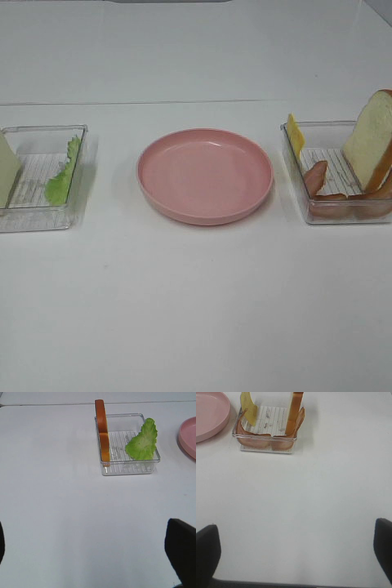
Need depth of the lettuce at (x=143, y=441) from the camera. Report lengths in inches. About 21.1 inches.
Along the viewing direction, how far away is the point at (x=104, y=488) (inches)? About 19.4 inches.
Judge whether the point at (x=50, y=454) lies more than 10 inches away from the camera. Yes.
Roughly how far is the point at (x=39, y=559) from the lettuce at (x=143, y=441) in the actual scene (inches)? About 12.7 inches.
How far back is the point at (x=20, y=485) relative to the point at (x=39, y=559), as seen by the camera (inches)? About 4.4 inches.
quick q: the point at (x=31, y=458) farther from cam than the point at (x=68, y=571)? Yes.
